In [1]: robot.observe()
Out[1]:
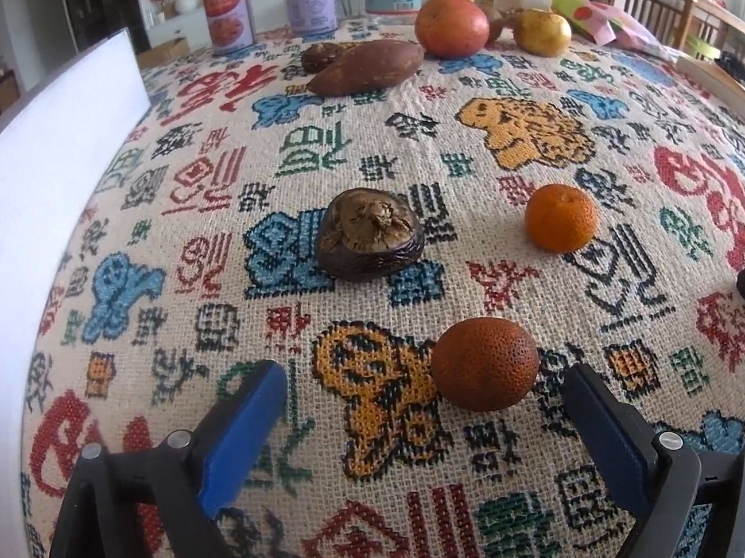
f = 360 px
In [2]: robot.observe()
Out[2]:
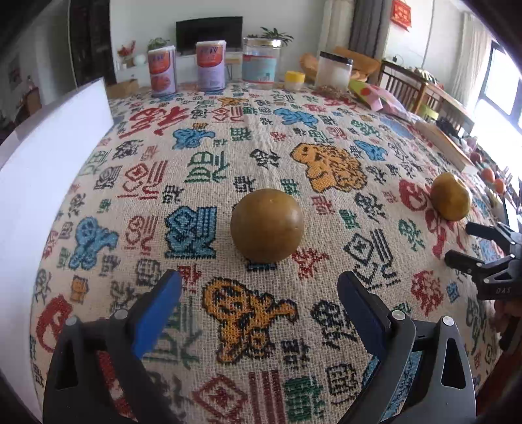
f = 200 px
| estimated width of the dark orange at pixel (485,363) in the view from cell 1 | 3.2 centimetres |
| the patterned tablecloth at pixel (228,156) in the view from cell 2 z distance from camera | 21.7 centimetres |
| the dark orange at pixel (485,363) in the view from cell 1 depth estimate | 9.2 centimetres |
